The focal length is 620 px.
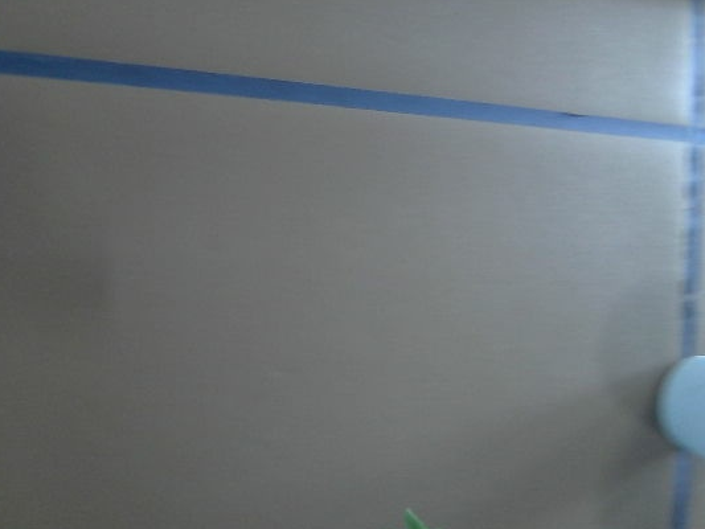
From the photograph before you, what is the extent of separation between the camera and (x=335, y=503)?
1.081 feet

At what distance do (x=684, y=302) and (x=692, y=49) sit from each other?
17.5cm

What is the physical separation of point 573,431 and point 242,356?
0.216 metres

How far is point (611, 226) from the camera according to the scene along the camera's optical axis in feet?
1.300

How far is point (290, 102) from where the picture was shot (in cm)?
30.9

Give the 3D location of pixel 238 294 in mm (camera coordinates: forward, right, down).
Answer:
(303, -56, 15)

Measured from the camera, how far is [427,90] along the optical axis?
33.9cm

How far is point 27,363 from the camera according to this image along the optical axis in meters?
0.269

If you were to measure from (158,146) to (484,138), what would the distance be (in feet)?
0.595

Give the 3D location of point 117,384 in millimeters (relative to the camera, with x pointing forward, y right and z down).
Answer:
(284, -107, 54)

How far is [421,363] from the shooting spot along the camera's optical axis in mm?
345

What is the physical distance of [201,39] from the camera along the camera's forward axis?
29.0cm

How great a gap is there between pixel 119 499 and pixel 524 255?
252mm

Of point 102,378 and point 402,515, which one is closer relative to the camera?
point 102,378

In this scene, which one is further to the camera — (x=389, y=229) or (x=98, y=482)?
(x=389, y=229)

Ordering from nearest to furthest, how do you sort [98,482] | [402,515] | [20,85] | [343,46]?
[20,85] → [98,482] → [343,46] → [402,515]

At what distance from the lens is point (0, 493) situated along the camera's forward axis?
0.879 feet

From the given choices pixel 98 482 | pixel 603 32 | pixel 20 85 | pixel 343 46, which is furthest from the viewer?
pixel 603 32

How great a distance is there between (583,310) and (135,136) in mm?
280

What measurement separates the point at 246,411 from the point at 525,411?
0.170m

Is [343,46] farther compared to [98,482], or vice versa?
[343,46]

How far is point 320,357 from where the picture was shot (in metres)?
0.322

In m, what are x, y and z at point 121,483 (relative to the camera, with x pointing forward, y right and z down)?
(0.287, -0.106, 0.100)
